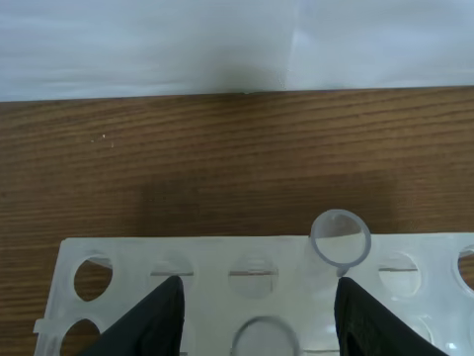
Operator: Q: how far are the fingertips from the rack at (135, 254)? Measure in centimetres.
Robot: 5.7
